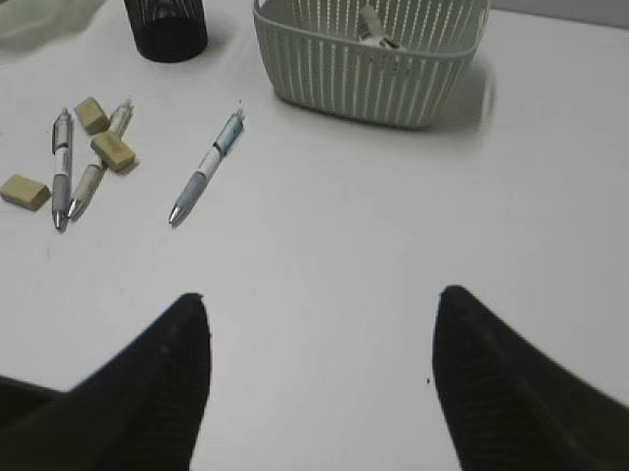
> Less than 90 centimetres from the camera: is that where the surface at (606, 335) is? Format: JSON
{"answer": true}
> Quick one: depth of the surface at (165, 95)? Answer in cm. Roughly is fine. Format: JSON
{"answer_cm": 53}
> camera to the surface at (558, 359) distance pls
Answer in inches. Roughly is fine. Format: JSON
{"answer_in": 14}
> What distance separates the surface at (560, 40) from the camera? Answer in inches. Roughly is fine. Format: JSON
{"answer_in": 24}
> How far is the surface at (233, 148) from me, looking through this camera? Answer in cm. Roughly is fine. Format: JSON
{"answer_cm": 49}
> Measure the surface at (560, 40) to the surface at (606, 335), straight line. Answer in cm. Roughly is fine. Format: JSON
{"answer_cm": 38}
